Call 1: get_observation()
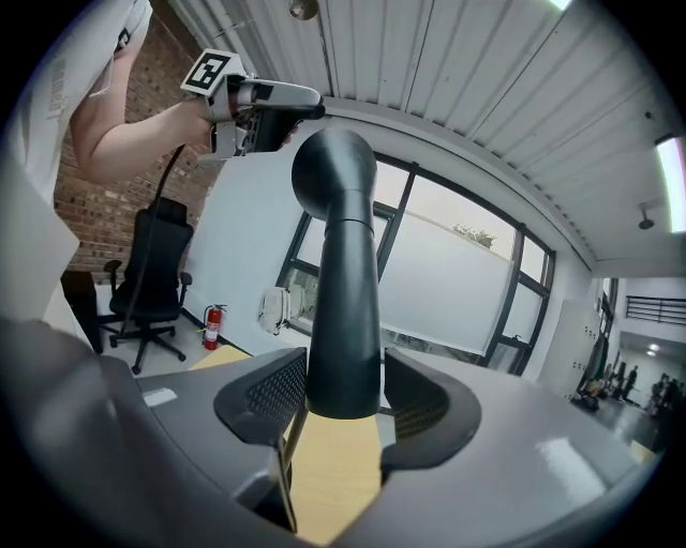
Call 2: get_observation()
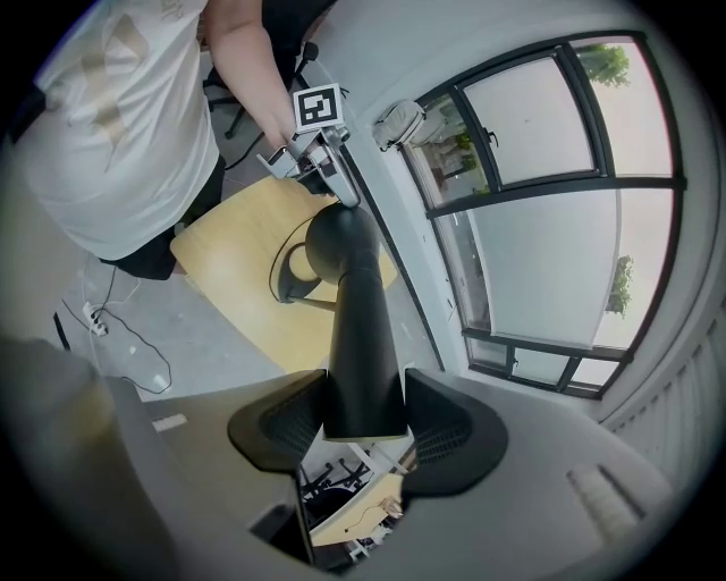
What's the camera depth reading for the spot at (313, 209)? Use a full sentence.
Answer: The distance from the camera to the spot at (313, 209) is 0.55 m.
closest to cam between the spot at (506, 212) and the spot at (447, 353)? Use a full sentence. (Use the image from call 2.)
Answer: Of the spot at (506, 212) and the spot at (447, 353), nearest the camera position is the spot at (506, 212).
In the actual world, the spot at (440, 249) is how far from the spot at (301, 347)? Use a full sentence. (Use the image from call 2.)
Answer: The 3D distance between the spot at (440, 249) and the spot at (301, 347) comes to 1.64 m.
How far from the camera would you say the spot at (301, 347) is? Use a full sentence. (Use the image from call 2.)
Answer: The spot at (301, 347) lies at roughly 0.55 m from the camera.
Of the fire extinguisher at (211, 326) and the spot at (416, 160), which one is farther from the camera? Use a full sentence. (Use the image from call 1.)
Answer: Of the spot at (416, 160) and the fire extinguisher at (211, 326), the more distant from the viewpoint is the spot at (416, 160).
